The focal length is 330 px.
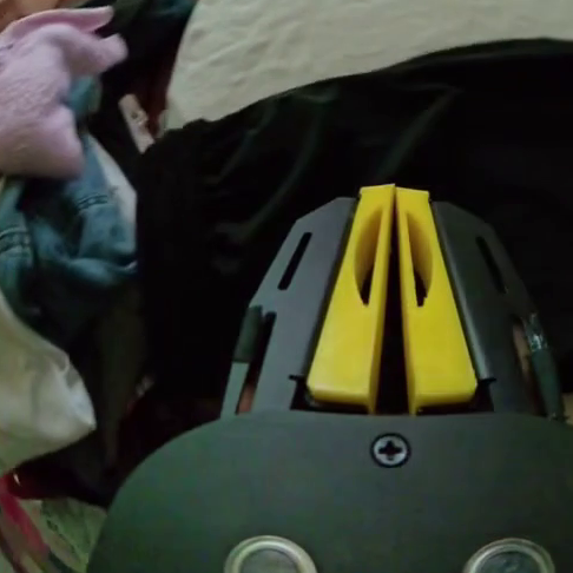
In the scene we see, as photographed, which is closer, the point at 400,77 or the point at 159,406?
the point at 400,77

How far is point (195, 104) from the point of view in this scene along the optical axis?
0.37 m

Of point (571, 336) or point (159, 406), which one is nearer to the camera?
point (571, 336)

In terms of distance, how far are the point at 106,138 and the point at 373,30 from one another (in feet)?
1.24

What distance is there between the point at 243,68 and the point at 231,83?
0.86 inches

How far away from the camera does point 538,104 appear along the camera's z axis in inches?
7.80

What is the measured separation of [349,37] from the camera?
0.923 ft

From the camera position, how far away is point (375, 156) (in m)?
0.24

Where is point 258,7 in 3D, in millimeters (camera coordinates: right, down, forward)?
(-65, -354, 344)

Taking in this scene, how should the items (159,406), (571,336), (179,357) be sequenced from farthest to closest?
(159,406)
(179,357)
(571,336)

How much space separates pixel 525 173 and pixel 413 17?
213 mm

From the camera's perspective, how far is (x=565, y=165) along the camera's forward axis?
0.635 ft

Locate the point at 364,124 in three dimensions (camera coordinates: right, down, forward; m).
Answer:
(0.061, -0.133, 0.247)

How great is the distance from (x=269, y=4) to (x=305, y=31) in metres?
0.10

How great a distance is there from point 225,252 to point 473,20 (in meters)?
0.33

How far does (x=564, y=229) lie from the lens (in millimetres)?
197

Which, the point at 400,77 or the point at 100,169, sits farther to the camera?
the point at 100,169

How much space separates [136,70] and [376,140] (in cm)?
50.7

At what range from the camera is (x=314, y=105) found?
0.837 ft

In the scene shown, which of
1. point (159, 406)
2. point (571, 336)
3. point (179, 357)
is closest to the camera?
point (571, 336)

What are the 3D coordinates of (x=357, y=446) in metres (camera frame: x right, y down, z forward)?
(0.010, 0.028, 0.055)

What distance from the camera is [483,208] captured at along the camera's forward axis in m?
0.22

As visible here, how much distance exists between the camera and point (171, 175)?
0.929 ft
